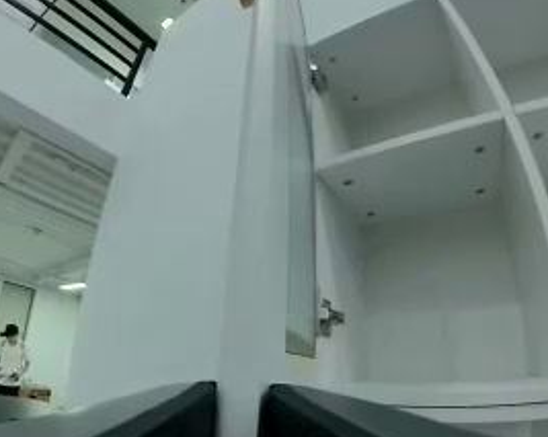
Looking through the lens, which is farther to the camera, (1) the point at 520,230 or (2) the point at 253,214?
(1) the point at 520,230

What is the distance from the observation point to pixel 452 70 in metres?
0.62

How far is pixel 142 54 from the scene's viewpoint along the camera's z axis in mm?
2229

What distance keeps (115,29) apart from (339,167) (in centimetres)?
253.2

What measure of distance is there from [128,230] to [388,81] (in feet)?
3.79

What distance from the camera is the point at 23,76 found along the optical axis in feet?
4.11

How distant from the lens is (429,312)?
51.3 centimetres

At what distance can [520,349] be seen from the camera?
1.343 ft

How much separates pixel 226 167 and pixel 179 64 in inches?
42.88

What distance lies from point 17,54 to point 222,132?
1262 mm

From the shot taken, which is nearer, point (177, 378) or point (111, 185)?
point (177, 378)

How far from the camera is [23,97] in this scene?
1.25m

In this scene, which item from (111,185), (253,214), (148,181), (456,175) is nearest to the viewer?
(253,214)

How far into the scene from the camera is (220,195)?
1.00m

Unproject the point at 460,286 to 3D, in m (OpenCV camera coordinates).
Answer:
(0.330, 0.115, 0.502)

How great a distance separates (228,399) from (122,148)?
1.91 metres

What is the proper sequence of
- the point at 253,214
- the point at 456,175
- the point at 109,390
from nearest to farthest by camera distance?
the point at 253,214
the point at 456,175
the point at 109,390

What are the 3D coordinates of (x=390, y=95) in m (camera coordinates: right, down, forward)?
(0.283, -0.297, 0.712)

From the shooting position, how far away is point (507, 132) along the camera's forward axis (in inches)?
13.63

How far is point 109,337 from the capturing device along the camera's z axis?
42.42 inches

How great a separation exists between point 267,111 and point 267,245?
0.06 metres

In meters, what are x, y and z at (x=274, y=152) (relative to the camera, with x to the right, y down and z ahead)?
(0.000, -0.027, 0.127)

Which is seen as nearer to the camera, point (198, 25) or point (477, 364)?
point (477, 364)
